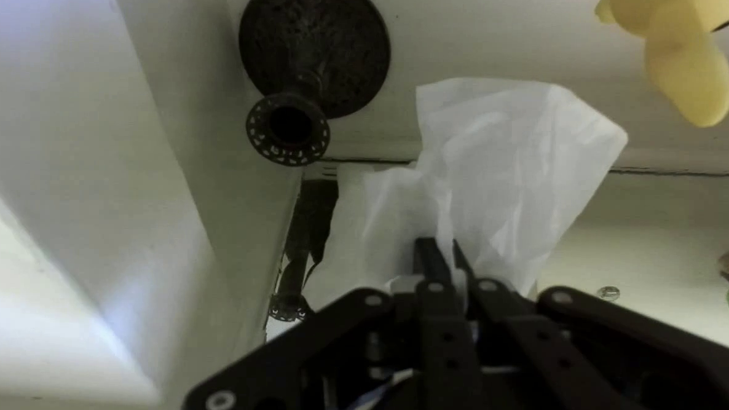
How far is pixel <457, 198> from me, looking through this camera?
16.3 centimeters
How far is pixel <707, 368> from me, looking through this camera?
9.5 centimeters
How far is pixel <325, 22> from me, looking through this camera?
27.2 centimeters
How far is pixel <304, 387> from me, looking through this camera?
9.4 centimeters
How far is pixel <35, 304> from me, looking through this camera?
11.6 centimeters
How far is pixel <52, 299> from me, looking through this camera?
11.3 centimeters
